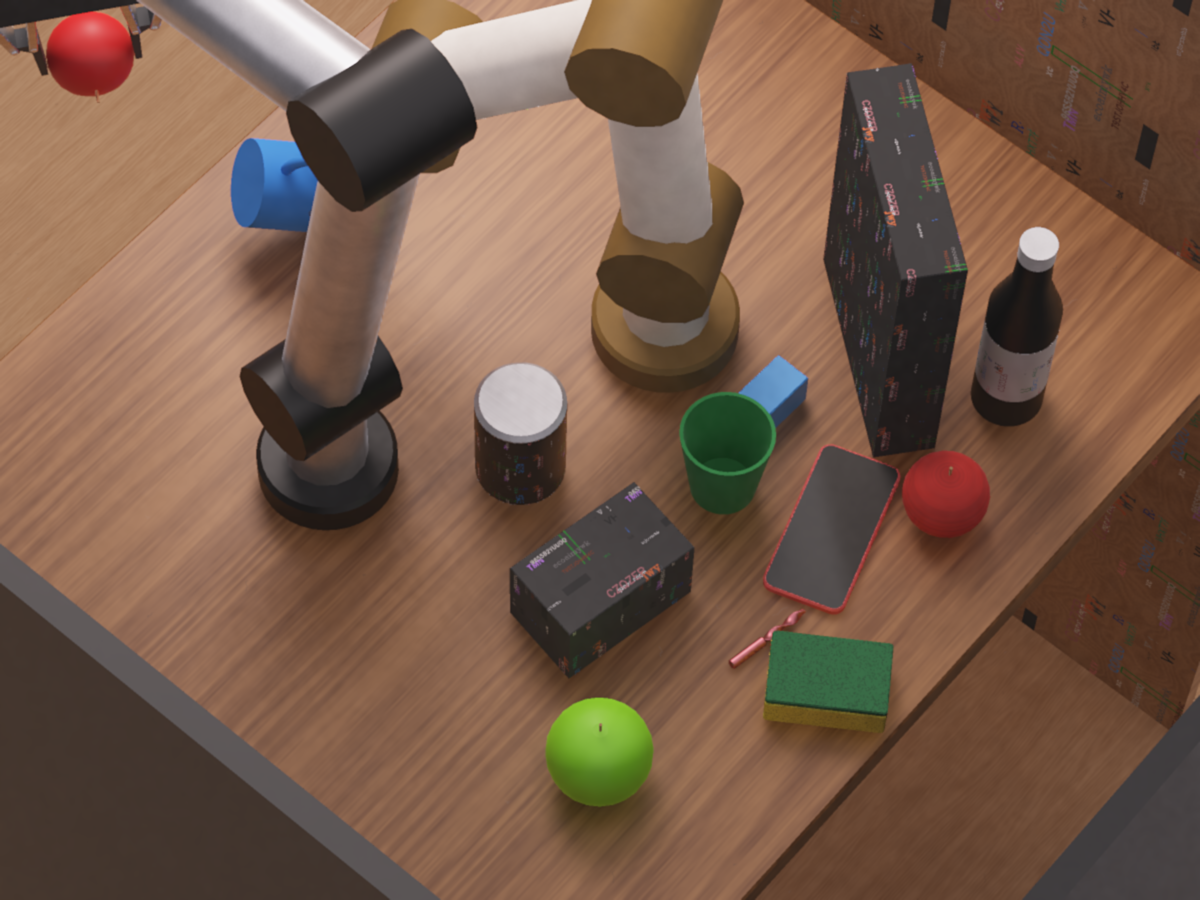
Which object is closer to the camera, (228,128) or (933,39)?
(933,39)

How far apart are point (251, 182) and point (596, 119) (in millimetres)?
324

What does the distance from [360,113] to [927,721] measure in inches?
66.37

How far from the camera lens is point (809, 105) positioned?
133.19 inches

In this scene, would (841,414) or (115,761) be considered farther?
(841,414)

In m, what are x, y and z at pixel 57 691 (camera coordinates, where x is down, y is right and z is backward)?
(0.158, -0.354, -2.561)

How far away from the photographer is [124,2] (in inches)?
116.22

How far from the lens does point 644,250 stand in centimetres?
308.1

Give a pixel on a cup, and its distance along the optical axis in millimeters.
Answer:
(726, 450), 3195 millimeters

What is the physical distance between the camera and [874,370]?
3.143 meters

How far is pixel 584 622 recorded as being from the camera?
119.83 inches

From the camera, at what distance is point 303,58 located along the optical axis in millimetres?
2617

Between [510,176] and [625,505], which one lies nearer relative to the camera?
[625,505]

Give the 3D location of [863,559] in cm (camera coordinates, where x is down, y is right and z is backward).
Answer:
(8.8, 21.2, -315.4)

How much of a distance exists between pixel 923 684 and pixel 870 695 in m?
0.065

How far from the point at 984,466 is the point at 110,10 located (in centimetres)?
167.6

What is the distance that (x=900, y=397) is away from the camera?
3.131 metres

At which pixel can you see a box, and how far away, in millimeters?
(601, 579), 3063 millimeters

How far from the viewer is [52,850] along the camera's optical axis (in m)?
2.864
